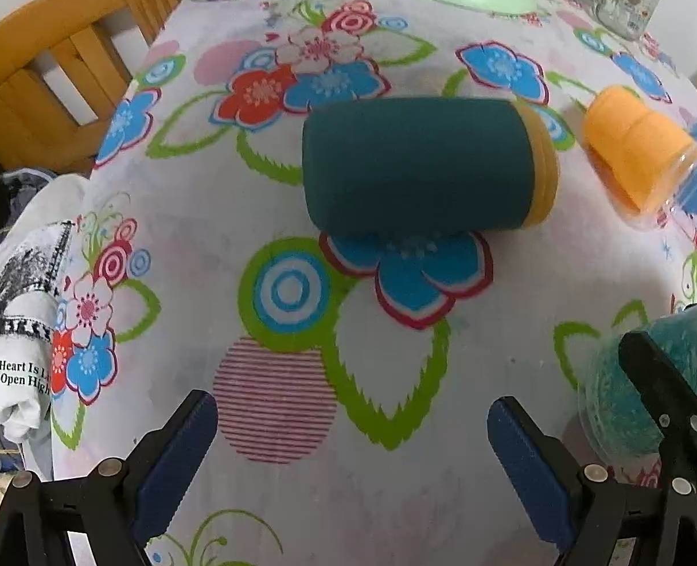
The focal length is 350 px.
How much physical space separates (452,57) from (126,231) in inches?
10.55

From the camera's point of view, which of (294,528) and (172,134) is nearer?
(294,528)

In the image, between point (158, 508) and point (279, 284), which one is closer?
point (158, 508)

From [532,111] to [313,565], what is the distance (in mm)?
232

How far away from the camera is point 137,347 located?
15.9 centimetres

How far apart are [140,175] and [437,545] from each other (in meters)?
0.27

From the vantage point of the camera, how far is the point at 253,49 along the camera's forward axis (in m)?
0.24

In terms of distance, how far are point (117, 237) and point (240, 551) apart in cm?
18.9

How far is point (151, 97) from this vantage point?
0.23 metres

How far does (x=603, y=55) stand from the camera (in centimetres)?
25.0

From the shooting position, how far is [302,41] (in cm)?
24.3

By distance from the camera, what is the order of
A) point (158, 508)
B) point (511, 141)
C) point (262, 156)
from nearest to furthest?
point (158, 508)
point (511, 141)
point (262, 156)

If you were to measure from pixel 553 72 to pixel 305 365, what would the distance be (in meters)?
0.31

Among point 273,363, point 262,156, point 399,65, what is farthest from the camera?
point 399,65

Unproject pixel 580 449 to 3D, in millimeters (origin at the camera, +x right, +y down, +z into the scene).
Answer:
(116, 82, 133)

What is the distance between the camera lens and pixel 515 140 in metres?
0.13

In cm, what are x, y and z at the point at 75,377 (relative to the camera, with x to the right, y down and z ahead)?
(-15.8, 5.3, 15.3)

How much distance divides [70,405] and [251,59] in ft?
0.92

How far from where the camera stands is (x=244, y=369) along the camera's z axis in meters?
0.15

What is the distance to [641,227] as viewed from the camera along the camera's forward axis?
17.5 cm

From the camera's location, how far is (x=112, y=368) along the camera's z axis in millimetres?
155

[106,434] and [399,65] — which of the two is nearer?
[106,434]

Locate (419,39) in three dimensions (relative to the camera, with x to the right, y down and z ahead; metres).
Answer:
(0.059, -0.204, 0.240)
